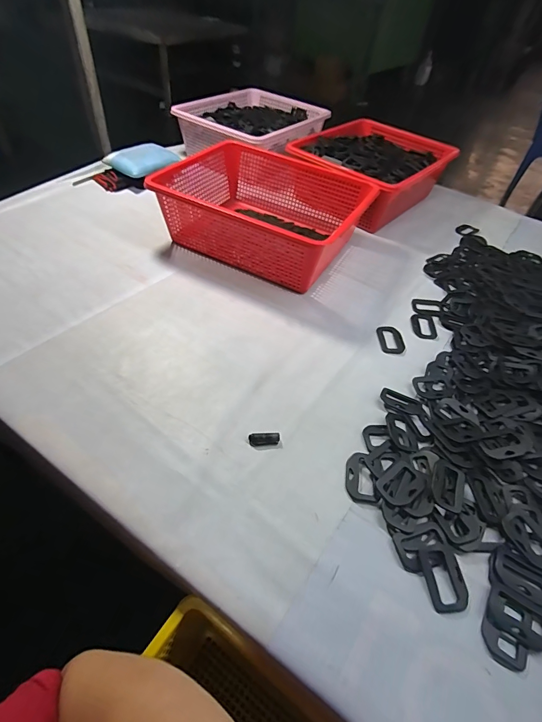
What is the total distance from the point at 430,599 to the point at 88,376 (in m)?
0.500

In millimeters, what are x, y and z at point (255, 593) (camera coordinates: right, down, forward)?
(-16, 232, 368)

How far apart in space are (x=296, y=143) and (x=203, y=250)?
0.386 metres

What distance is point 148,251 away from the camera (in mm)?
739

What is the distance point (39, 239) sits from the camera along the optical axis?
2.375 ft

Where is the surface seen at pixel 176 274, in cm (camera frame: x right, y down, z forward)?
(-17.8, -16.3, 69.7)

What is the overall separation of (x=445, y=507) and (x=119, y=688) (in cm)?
37.6

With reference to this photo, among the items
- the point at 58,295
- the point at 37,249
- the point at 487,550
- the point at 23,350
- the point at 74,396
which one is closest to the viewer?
the point at 487,550

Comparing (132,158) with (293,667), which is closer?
(293,667)

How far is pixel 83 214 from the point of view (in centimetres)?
81.0

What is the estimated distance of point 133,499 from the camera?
41.4 centimetres

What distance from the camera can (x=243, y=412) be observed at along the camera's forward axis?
513 mm

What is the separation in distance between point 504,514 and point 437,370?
230 mm

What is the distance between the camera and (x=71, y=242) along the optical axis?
2.399 feet

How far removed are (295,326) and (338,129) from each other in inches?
30.15

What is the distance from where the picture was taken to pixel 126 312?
61.8cm

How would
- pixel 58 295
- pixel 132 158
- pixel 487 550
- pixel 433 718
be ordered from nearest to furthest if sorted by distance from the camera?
pixel 433 718 < pixel 487 550 < pixel 58 295 < pixel 132 158

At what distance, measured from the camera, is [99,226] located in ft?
2.579

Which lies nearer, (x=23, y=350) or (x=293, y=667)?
(x=293, y=667)

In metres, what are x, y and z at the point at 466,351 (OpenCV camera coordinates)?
(0.331, -0.017, 0.623)

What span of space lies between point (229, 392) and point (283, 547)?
22.0cm

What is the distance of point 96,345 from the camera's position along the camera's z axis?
565 mm

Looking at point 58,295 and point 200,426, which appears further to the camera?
point 58,295
